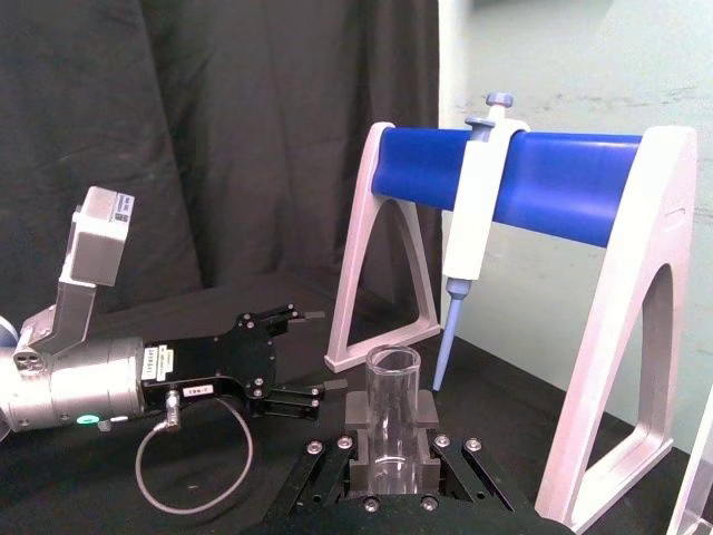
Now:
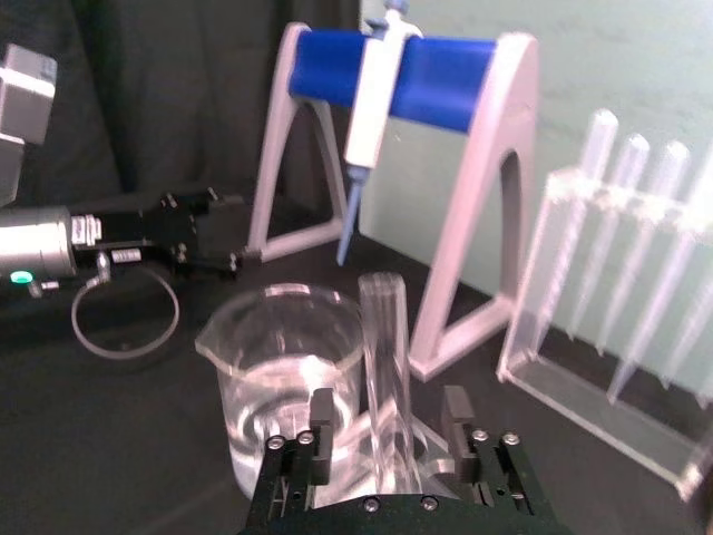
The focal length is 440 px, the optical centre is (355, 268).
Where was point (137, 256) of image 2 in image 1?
[209, 390]
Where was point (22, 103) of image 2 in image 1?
[94, 248]
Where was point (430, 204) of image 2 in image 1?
[522, 289]
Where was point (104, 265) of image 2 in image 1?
[173, 406]
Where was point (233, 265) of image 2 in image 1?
[314, 401]
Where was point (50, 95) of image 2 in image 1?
[123, 237]
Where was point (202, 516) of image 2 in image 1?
out of view
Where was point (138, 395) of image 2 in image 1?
out of view
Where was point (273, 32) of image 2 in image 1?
[352, 124]
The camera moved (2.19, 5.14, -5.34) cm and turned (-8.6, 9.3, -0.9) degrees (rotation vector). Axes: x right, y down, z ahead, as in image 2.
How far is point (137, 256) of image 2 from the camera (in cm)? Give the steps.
Match in image 1: (209, 390)
Lens distortion: small
Without the rotation = (209, 390) rotated by (8.6, -9.3, 0.9) degrees = (129, 324)
Disparity in y = 324 - 256 = 68 px
Pixels from centre = 324 - 268 = 56 px
Depth = (focal length × move down - pixels from centre × move ahead) / disparity = (440 × 5.14 - 56 × (-5.34)) / 68 = (2261.6 - (-299.04)) / 68 = 2560.64 / 68 = 37.7 cm
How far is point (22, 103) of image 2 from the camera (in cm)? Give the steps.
Match in image 1: (94, 248)
Lens distortion: small
Without the rotation = (94, 248) rotated by (8.6, -9.3, 0.9) degrees = (-20, 169)
Disparity in y = 169 - 103 = 66 px
Pixels from centre = 169 - 268 = -99 px
Depth = (focal length × move down - pixels from centre × move ahead) / disparity = (440 × 5.14 - (-99) × (-5.34)) / 66 = (2261.6 - 528.66) / 66 = 1732.94 / 66 = 26.3 cm
